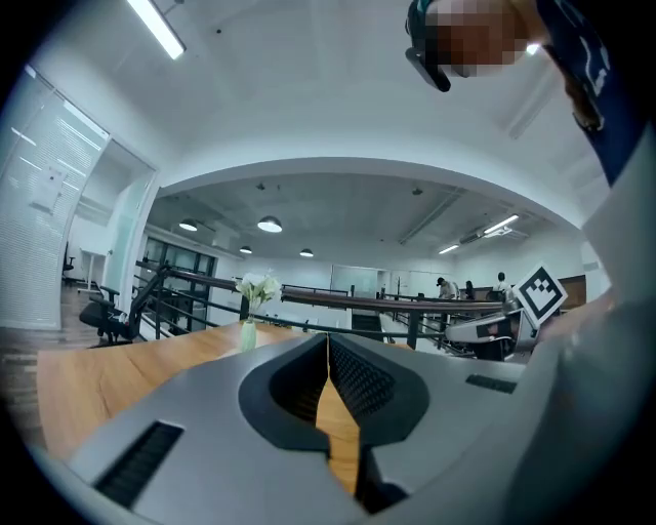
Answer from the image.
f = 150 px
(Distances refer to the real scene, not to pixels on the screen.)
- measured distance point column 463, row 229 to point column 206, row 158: 7.3 meters
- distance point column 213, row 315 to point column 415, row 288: 9.8 meters
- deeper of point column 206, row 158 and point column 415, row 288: point column 415, row 288
